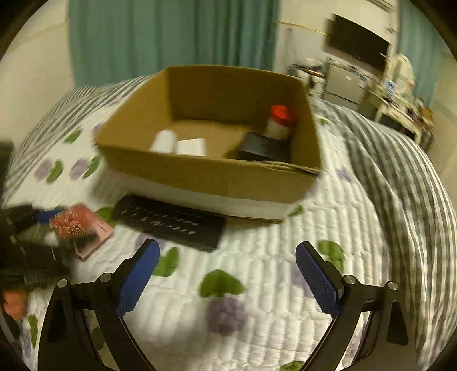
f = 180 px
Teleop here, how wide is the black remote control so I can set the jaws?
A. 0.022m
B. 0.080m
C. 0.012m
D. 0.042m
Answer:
D
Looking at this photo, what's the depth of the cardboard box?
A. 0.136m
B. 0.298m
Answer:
A
